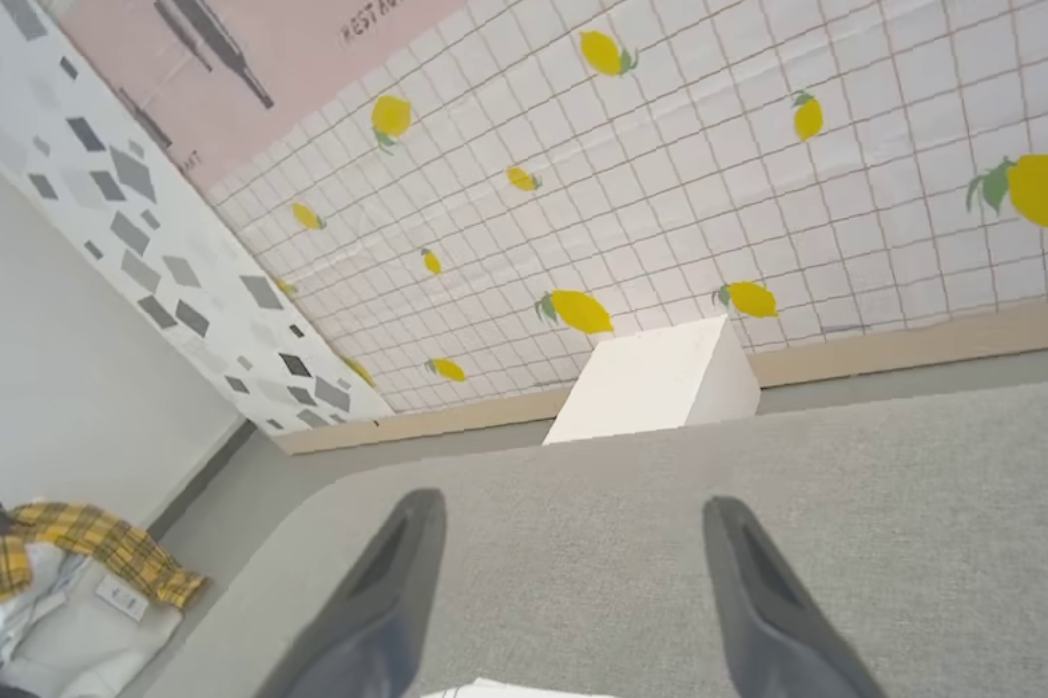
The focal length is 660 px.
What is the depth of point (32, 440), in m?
1.69
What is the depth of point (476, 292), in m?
1.06
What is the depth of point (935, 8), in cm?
57.6
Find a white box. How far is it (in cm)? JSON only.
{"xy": [665, 380], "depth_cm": 86.5}
